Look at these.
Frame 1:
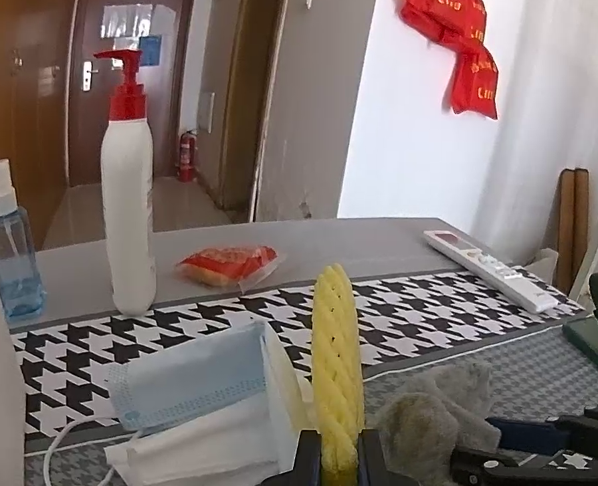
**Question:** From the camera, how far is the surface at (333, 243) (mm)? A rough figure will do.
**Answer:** It's about 474 mm away.

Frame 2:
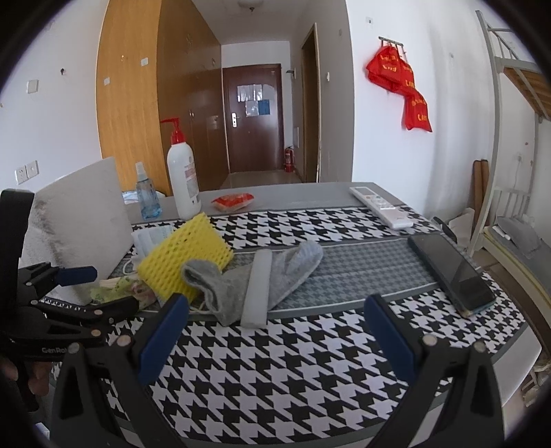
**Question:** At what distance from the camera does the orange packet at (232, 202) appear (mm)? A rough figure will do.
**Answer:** Approximately 393 mm.

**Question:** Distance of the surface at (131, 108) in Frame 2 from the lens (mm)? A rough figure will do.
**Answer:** Looks like 1021 mm.

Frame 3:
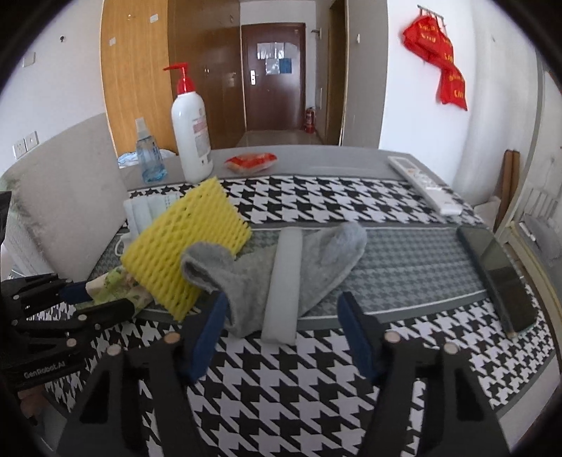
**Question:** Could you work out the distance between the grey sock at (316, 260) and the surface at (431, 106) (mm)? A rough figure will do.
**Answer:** Around 1407 mm, point to point.

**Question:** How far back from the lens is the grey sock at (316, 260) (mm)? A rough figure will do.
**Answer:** Approximately 186 mm.

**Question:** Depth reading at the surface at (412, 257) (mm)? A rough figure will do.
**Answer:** That's 192 mm.

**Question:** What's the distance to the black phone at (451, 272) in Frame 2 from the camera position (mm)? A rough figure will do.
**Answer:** Approximately 199 mm.

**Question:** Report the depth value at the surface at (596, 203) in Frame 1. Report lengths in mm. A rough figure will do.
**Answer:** Its depth is about 1949 mm.

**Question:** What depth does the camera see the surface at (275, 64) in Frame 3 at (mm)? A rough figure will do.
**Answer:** I'd say 2635 mm.

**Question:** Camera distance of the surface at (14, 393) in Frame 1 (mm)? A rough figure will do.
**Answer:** It's roughly 181 mm from the lens.

